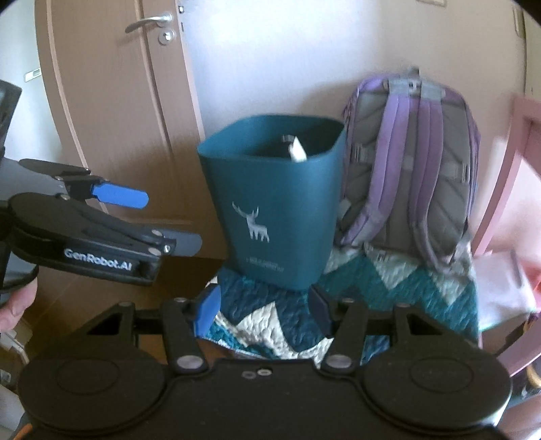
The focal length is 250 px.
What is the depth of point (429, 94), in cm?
39.9
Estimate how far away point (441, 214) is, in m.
0.436
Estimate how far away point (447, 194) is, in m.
0.422
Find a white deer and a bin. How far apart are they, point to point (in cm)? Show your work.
White deer: pixel (256, 229), depth ~ 39.5 cm
Bin: pixel (277, 206), depth ~ 34.5 cm
Difference across the image ~ 4.4 cm
Depth difference = 39.5 - 34.5 = 5.0 cm
Straight-line distance = sqrt(difference across the image**2 + depth difference**2) = sqrt(4.4**2 + 5.0**2) = 6.7 cm
